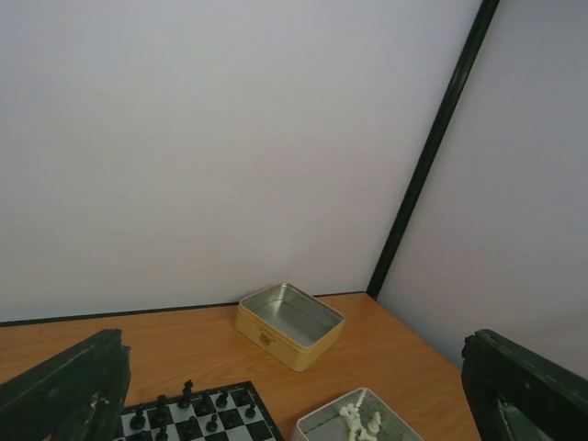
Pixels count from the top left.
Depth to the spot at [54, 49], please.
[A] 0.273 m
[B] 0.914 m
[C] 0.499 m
[C] 0.499 m
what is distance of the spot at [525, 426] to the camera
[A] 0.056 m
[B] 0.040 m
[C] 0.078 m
[C] 0.078 m
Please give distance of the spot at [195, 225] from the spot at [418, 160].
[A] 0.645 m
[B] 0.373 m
[A] 0.645 m
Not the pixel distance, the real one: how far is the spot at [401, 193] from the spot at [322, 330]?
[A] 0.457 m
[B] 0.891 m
[A] 0.457 m
